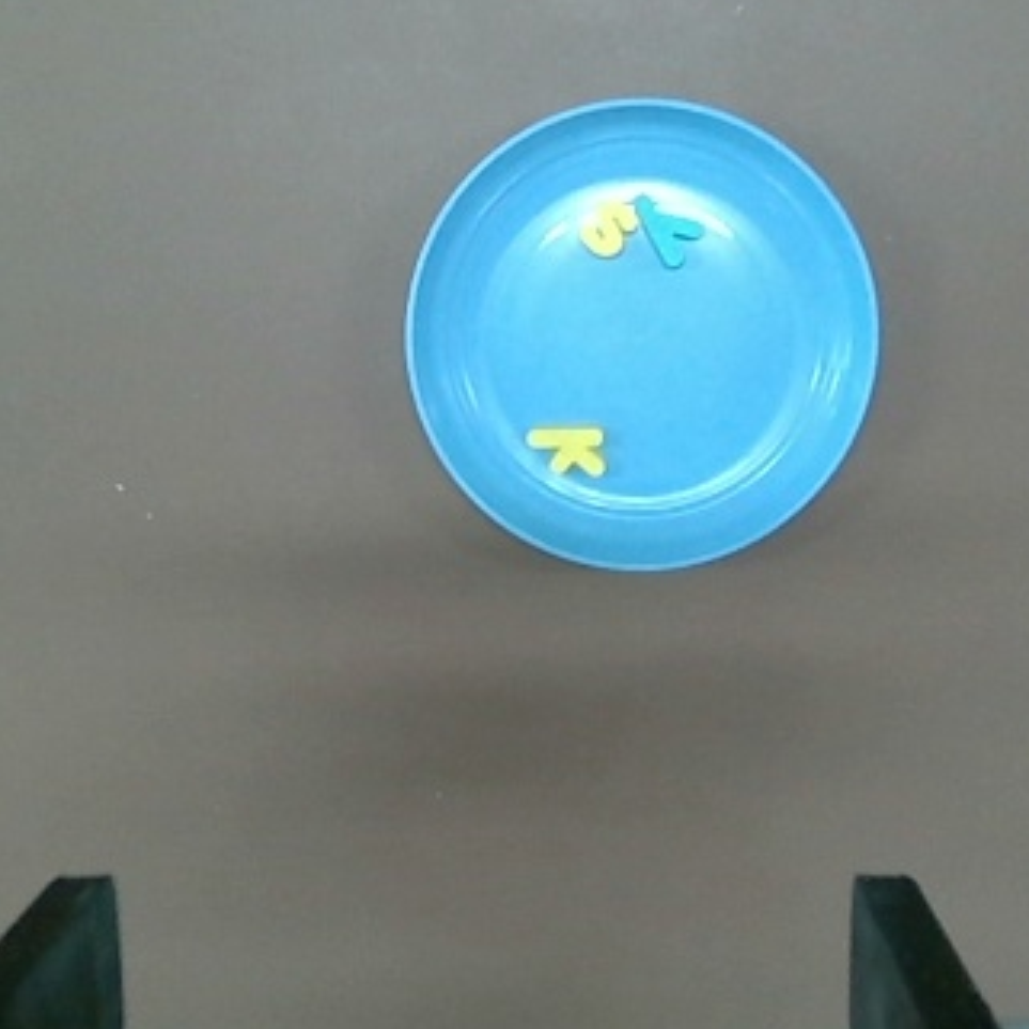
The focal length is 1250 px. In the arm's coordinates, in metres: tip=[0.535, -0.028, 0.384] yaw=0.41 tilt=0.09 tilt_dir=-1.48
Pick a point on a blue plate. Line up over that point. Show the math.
Blue plate: at (799, 341)
Going straight down, the gripper lands at: (568, 426)
Gap right in the picture ~ 0.100 m
Gap up in the picture ~ 0.036 m
Picture right, in the arm's axes = (cos(yaw), sin(yaw)) = (cos(0.41), sin(0.41)) = (0.917, 0.399)
Picture up, in the arm's axes = (-sin(yaw), cos(yaw)) = (-0.399, 0.917)
Move = gap right * picture right + gap up * picture up = 0.100 * (0.917, 0.399) + 0.036 * (-0.399, 0.917) = (0.077, 0.073) m
New position = tip + move = (0.535, -0.028) + (0.077, 0.073) = (0.612, 0.045) m
Distance to move = sqrt(0.077**2 + 0.073**2) = 0.106 m
Lined up before the move (within 0.02 m)? 0.106 >= 0.02, so no
